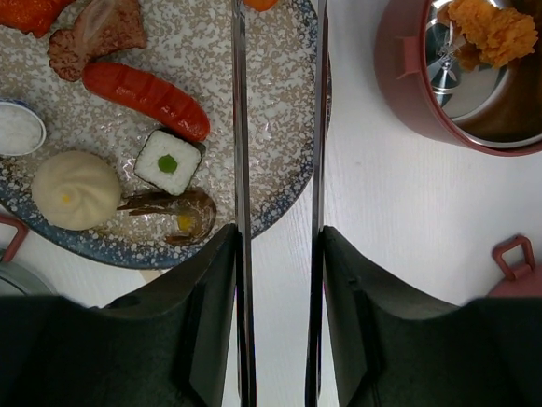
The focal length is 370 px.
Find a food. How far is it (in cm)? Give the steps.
Pixel: (108, 26)
Edges: (48, 54), (140, 9)
Apparent size = sqrt((140 - 48)**2 + (54 - 9)**2) = 102 px
Actual size ~ 7.2 cm
Distance from the camera = focal length * actual size / apparent size = 370 * 7.2 / 102 = 26.1 cm
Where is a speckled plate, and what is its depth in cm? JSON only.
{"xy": [185, 1], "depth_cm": 26.6}
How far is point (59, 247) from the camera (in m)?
0.303
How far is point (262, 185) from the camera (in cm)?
30.4
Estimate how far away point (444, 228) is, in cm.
34.8
